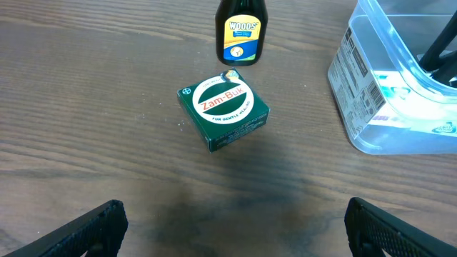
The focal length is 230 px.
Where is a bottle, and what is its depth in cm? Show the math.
Position in the image: (241, 15)
Edges: (216, 32), (265, 32)
Size in pixels = 265 - 216 = 49 px
True size ≈ 5.1 cm
Depth = focal length · true size / size in pixels = 230 · 5.1 / 49 = 23.9 cm
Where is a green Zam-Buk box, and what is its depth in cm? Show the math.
Position in the image: (227, 111)
Edges: (194, 122), (252, 90)
Size in pixels = √((252 - 194)² + (122 - 90)²) = 66 px
True size ≈ 6.3 cm
Depth = focal length · true size / size in pixels = 230 · 6.3 / 66 = 22.0 cm
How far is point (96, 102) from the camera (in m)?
0.240
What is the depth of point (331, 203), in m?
0.193
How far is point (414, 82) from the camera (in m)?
0.150
